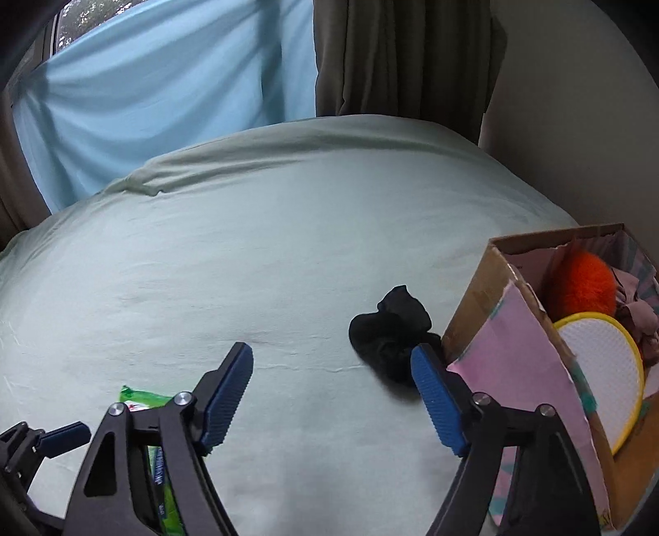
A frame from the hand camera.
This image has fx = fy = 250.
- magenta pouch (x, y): Not found
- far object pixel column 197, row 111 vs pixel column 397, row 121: Pixel column 197, row 111
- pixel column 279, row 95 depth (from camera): 636mm
